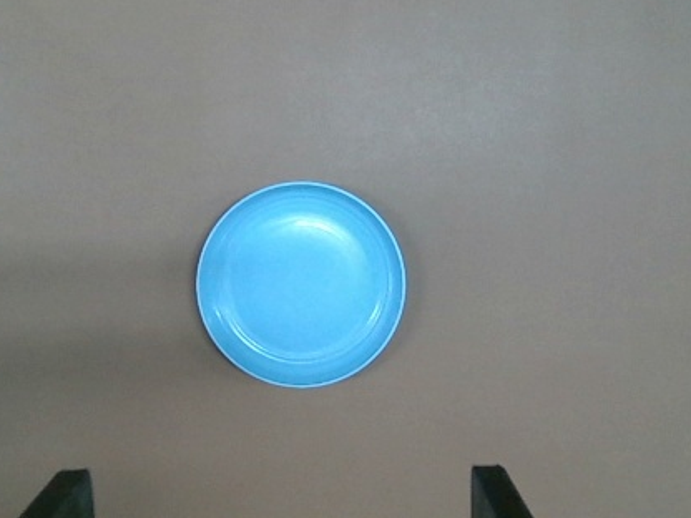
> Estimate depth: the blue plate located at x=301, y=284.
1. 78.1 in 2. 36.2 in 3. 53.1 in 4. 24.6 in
4.
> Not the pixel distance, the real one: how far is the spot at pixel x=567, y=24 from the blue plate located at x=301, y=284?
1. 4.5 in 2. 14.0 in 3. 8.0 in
2.
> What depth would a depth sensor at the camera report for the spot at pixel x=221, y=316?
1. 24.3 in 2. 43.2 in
1.
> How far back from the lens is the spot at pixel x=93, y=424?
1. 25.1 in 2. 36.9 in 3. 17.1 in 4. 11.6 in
1.
